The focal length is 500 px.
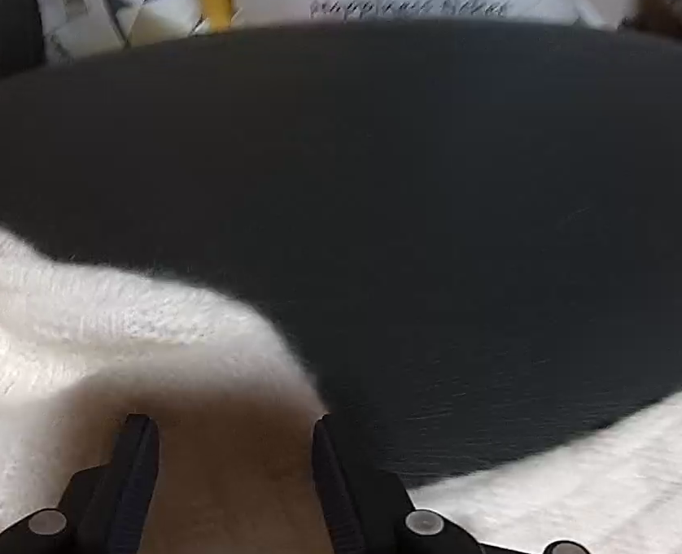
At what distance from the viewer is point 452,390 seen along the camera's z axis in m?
0.15

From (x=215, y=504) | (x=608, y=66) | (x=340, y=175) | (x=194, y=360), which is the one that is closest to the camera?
(x=215, y=504)

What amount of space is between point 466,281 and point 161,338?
103 millimetres

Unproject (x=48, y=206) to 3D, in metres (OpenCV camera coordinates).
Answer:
(-0.147, -0.038, 0.223)

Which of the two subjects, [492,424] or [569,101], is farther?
[569,101]

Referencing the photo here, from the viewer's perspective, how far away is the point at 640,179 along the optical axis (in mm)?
194

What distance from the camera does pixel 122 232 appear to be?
0.668 feet

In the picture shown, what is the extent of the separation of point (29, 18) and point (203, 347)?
2.479 feet

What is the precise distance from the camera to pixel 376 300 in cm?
17.0

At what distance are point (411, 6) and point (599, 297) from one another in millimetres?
589

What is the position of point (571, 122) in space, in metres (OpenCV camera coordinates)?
(0.116, -0.074, 0.220)

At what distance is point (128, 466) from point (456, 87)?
0.23 meters

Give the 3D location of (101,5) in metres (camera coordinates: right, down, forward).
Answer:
(-0.344, -0.428, 0.627)

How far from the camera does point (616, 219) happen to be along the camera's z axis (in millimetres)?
182

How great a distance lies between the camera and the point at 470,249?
0.18 m

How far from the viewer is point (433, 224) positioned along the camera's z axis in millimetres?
188

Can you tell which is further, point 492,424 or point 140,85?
point 140,85

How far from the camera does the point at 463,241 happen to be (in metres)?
0.18

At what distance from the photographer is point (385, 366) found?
0.15 meters

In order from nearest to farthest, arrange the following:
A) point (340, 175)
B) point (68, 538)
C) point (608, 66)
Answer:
point (68, 538)
point (340, 175)
point (608, 66)

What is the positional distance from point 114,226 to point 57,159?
3.37 inches

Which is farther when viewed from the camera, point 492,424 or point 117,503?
point 492,424

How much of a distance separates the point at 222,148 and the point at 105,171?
0.209ft
